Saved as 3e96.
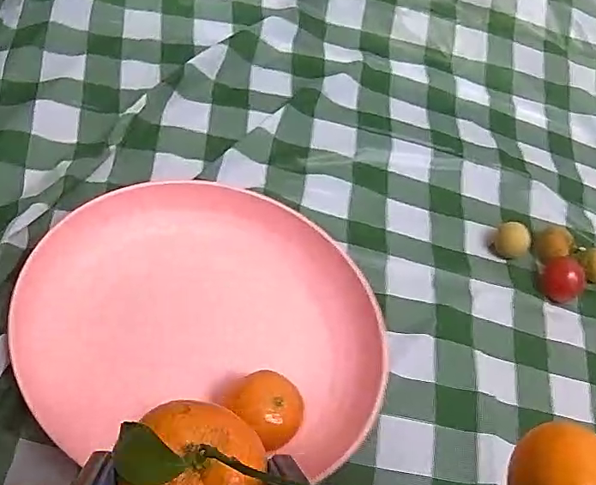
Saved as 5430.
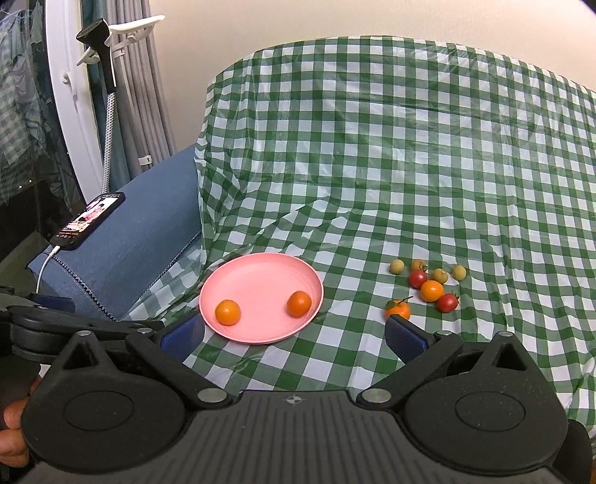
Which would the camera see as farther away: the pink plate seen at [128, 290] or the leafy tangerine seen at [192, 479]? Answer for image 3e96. The pink plate.
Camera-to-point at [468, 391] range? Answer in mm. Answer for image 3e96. Approx. 366mm.
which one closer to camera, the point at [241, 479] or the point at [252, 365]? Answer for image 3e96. The point at [241, 479].
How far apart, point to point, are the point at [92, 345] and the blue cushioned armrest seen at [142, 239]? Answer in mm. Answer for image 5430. Approx. 400mm.
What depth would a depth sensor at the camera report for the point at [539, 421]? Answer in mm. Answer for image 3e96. Approx. 365mm.
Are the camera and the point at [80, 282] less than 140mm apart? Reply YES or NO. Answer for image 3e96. NO.
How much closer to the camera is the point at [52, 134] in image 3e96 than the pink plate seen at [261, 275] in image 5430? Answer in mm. 89mm.
